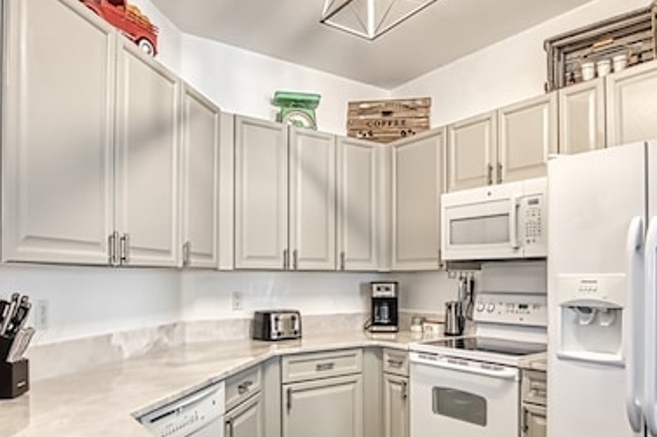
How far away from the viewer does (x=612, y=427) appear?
1.70m

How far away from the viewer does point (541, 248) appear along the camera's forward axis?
2.48 m

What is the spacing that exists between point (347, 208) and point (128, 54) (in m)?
1.76

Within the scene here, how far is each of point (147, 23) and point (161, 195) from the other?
760 millimetres

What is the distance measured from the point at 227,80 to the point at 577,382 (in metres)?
2.86

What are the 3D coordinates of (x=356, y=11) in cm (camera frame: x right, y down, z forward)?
(18, -119, 309)

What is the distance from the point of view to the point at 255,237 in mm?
3224

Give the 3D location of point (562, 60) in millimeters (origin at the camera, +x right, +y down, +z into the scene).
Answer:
(1284, -860, 2725)

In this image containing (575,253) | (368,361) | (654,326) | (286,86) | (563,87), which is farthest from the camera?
(286,86)

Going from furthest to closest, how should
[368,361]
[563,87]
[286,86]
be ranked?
[286,86] → [368,361] → [563,87]

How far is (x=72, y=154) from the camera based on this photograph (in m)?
1.88

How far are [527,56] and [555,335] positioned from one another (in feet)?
6.56

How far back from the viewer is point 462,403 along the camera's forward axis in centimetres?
254

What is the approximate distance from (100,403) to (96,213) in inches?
27.5

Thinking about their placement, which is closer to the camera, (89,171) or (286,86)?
(89,171)

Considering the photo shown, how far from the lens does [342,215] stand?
11.7 ft

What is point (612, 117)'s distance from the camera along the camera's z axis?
234 centimetres

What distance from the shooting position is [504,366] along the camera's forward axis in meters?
2.32

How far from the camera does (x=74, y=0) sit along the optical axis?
1916mm

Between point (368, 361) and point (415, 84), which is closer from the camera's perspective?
point (368, 361)

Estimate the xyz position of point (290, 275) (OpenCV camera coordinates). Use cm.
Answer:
(-26, 42, 366)

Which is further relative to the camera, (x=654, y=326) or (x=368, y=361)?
(x=368, y=361)

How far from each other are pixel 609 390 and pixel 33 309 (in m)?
2.21
